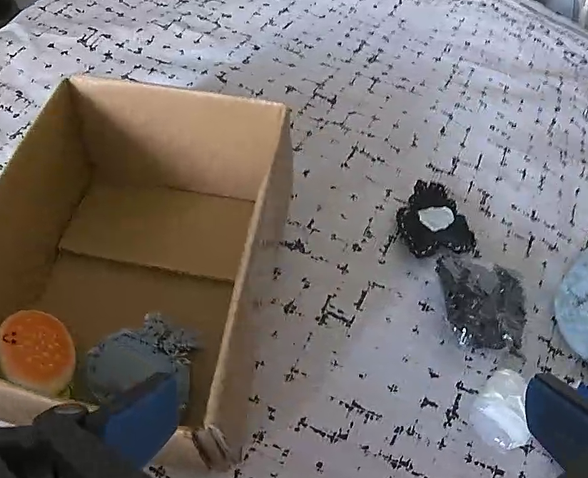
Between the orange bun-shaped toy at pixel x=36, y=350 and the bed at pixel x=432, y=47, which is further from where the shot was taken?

The bed.

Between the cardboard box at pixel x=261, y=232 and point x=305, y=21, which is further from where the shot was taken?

Point x=305, y=21.

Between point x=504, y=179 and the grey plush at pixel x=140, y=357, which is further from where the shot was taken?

Point x=504, y=179.

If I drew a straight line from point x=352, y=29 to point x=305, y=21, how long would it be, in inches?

~2.1 in.

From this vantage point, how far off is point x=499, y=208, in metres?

~0.403 m.

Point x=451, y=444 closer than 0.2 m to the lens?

No.

